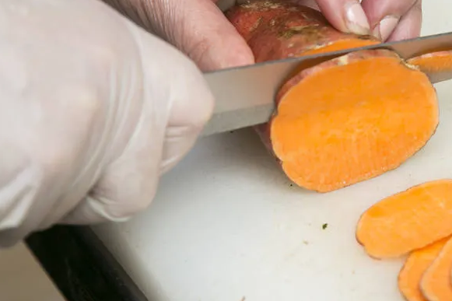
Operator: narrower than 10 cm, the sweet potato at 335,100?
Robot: Yes.
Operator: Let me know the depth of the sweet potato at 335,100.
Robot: The depth is 0.491 m.
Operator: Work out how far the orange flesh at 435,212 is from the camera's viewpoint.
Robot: The orange flesh at 435,212 sits about 0.484 m away.
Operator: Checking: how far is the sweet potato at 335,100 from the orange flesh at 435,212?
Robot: My estimate is 0.061 m.
